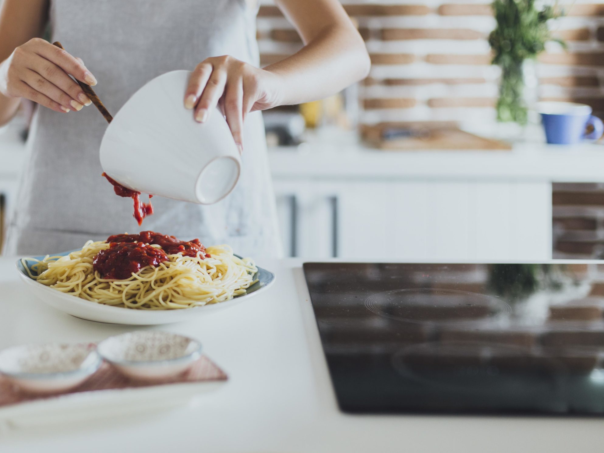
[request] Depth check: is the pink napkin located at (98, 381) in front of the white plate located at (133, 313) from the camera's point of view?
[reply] yes
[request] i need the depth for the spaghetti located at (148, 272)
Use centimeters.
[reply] Depth: 121.7 cm.
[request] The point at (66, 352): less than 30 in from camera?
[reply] no
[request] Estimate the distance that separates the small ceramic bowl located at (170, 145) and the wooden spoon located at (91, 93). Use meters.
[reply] Approximately 0.175 m.
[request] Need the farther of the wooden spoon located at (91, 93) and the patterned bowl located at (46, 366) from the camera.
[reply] My answer is the wooden spoon.
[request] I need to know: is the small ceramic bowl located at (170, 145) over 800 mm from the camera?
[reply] yes
